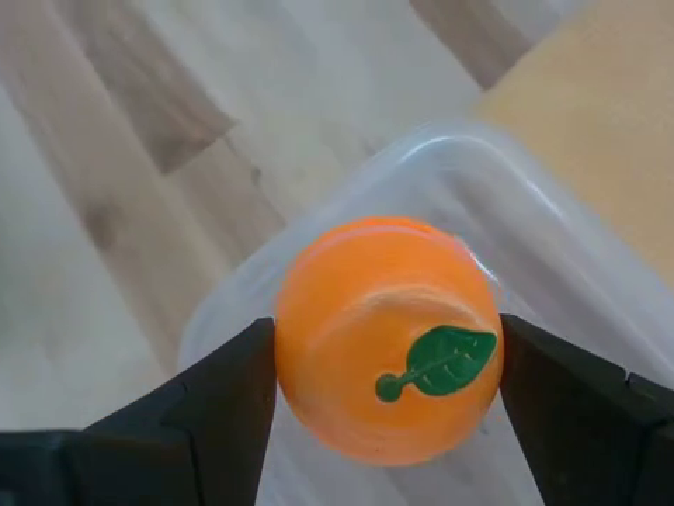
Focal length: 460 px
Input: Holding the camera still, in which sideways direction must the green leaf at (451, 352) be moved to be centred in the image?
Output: Left
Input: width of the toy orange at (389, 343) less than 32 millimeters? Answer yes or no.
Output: No
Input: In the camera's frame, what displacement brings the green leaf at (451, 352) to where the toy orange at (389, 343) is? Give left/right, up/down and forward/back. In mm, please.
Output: Left: 12 millimeters, up: 2 millimeters, back: 0 millimeters
